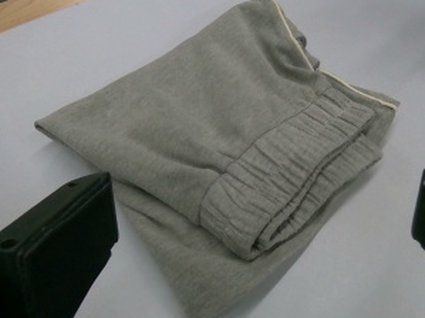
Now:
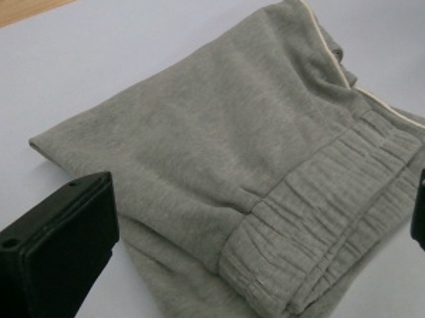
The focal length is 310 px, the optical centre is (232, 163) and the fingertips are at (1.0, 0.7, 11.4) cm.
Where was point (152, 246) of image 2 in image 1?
[144, 204]
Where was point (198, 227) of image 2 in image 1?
[181, 185]
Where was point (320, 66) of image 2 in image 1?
[287, 52]
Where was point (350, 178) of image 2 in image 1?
[309, 140]
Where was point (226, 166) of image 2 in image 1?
[205, 137]
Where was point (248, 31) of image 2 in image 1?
[224, 26]
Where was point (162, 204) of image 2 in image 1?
[150, 166]
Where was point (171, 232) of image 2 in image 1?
[158, 190]
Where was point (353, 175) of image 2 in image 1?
[312, 138]
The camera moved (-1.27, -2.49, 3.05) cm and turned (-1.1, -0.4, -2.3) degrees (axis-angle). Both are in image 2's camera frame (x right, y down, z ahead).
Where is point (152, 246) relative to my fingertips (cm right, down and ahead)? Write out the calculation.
Match in image 1: (144, 204)
Lens distortion: small
Without the rotation = (144, 204) rotated by (1.1, 0.4, 2.3) degrees = (145, 194)
Parallax in y = 194 - 246 = -52 px
Pixels from centre = 194 - 163 = 31 px
Depth = (focal length × move down - pixels from centre × move ahead) / parallax = (310 × (-2.49) - 31 × 3.05) / (-52) = (-771.9 - 94.55) / (-52) = -866.45 / (-52) = 16.7 cm
Right of the camera = (x - centre x) × depth / focal length = (152 - 232) × 16.7 / 310 = -4.3 cm
Down from the camera = (y - centre y) × depth / focal length = (246 - 163) × 16.7 / 310 = 4.5 cm
Offset = (right, down, depth) - fingertips = (-4.3, 4.5, 16.7) - (1.0, 0.7, 11.4) = (-5.3, 3.8, 5.3) cm
Is that point where the fingertips would close? no
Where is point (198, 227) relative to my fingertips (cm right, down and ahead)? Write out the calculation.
Match in image 1: (181, 185)
Lens distortion: small
Without the rotation = (181, 185) rotated by (1.1, 0.4, 2.3) degrees = (183, 177)
Parallax in y = 177 - 227 = -50 px
Pixels from centre = 177 - 163 = 14 px
Depth = (focal length × move down - pixels from centre × move ahead) / parallax = (310 × (-2.49) - 14 × 3.05) / (-50) = (-771.9 - 42.7) / (-50) = -814.6 / (-50) = 16.3 cm
Right of the camera = (x - centre x) × depth / focal length = (198 - 232) × 16.3 / 310 = -1.8 cm
Down from the camera = (y - centre y) × depth / focal length = (227 - 163) × 16.3 / 310 = 3.4 cm
Offset = (right, down, depth) - fingertips = (-1.8, 3.4, 16.3) - (1.0, 0.7, 11.4) = (-2.8, 2.7, 4.9) cm
Is that point where the fingertips would close? no
